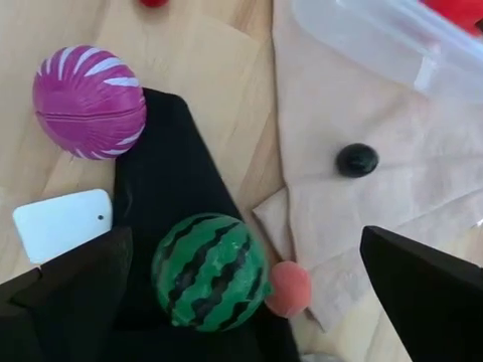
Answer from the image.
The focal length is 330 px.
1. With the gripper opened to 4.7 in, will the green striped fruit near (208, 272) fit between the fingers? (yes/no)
Yes.
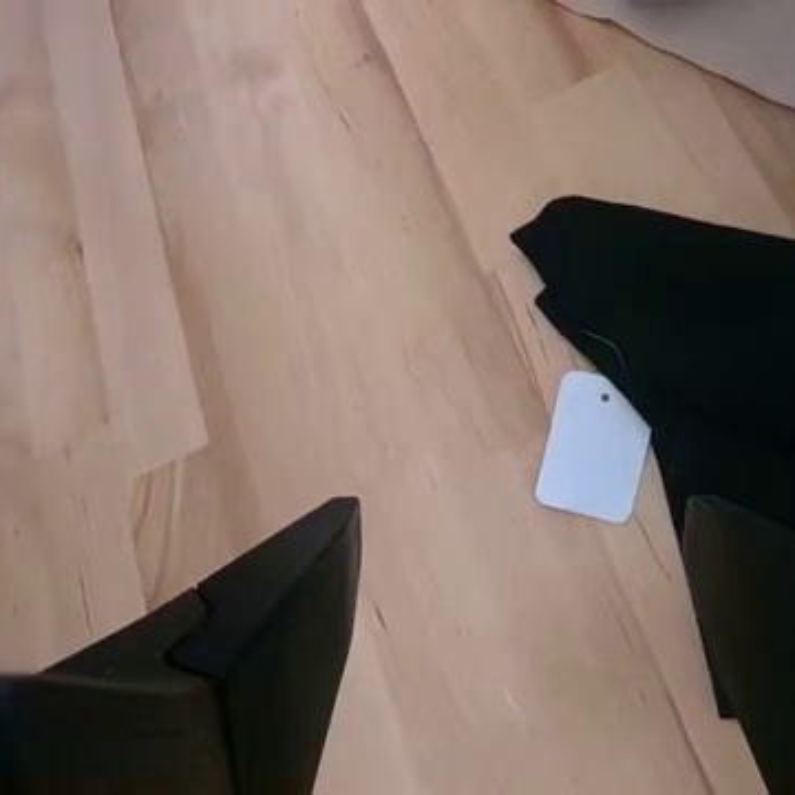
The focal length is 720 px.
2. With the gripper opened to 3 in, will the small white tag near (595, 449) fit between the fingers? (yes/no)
Yes.
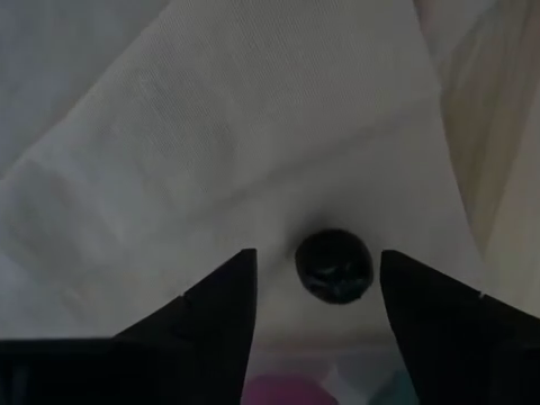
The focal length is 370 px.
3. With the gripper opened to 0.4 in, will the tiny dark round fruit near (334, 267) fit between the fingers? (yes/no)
No.
